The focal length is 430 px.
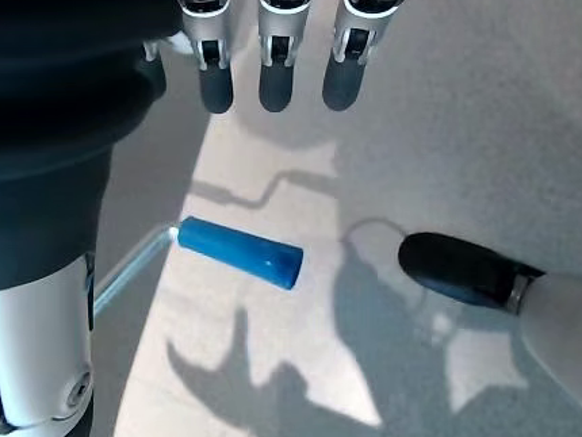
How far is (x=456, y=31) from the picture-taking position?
1.920 feet

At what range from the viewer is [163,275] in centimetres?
60.0

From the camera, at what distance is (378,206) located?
0.575m

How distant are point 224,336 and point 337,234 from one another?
20.6cm

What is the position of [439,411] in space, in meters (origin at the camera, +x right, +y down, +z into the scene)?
(0.168, 0.224, 0.541)

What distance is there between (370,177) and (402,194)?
0.147 feet

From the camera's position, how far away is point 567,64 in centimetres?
56.6

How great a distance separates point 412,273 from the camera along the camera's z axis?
0.548 meters

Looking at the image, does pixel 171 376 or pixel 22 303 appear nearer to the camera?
pixel 22 303

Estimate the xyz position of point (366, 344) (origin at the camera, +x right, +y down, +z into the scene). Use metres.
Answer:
(0.090, 0.155, 0.559)

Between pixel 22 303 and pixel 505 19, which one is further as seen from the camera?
pixel 505 19

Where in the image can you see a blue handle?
(241,253)

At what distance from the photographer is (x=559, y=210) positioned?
0.552m

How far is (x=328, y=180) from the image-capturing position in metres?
0.585

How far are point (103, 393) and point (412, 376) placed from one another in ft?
1.377

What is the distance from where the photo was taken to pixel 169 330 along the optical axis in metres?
0.592

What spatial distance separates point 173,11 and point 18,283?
0.054 metres
